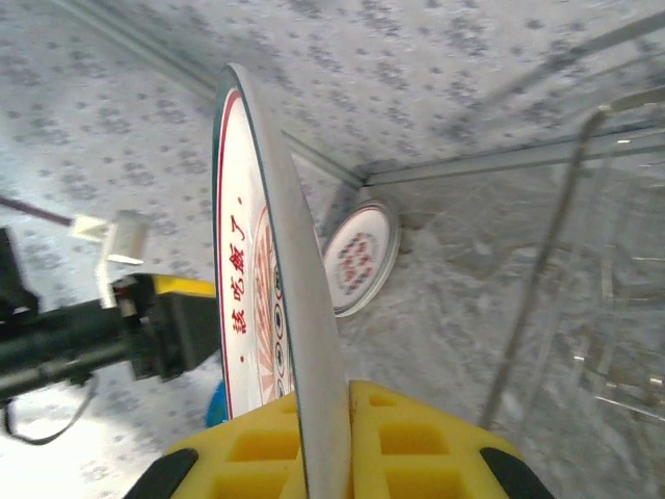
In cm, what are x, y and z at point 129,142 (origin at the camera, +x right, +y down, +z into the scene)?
(-32.5, -17.0, 64.0)

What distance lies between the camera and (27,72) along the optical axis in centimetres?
57.4

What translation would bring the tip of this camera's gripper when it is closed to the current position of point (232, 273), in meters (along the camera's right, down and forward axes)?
(-0.049, -0.024, 0.097)

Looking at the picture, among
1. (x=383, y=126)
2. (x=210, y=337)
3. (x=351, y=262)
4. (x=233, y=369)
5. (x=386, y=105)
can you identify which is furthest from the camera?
(x=351, y=262)

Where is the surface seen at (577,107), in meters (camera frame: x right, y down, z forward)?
(0.241, -0.141, 0.397)

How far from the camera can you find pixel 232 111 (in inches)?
5.37

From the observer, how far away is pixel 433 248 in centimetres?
53.9

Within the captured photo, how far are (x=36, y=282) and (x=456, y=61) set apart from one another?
0.642m

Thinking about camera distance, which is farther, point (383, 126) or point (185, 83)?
point (185, 83)

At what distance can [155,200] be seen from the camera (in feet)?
2.181

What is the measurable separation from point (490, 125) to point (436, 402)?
326 millimetres

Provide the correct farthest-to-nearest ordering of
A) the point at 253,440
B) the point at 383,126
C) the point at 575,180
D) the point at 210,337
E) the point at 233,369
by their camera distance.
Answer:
the point at 383,126, the point at 575,180, the point at 210,337, the point at 233,369, the point at 253,440

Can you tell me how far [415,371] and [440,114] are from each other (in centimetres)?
31.6

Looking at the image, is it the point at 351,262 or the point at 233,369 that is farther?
the point at 351,262

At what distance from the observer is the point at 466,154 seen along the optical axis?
22.60 inches

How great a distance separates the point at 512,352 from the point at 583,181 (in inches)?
7.21

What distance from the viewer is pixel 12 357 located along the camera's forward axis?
11.26 inches

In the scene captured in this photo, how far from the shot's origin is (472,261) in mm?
473

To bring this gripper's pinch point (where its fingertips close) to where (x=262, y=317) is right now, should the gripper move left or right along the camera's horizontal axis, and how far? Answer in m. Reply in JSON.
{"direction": "left", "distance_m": 0.032}

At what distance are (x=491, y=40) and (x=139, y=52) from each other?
1.741ft

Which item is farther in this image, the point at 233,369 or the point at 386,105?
the point at 386,105

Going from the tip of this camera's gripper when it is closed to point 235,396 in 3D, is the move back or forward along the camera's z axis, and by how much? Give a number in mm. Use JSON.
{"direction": "forward", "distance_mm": 103}

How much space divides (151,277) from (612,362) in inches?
16.10

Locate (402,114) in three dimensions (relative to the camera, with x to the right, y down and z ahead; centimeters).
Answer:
(9.2, -18.1, 54.3)

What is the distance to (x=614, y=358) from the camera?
31.3 cm

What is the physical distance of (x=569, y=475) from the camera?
0.305m

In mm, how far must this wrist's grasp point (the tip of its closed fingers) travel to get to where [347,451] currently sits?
32
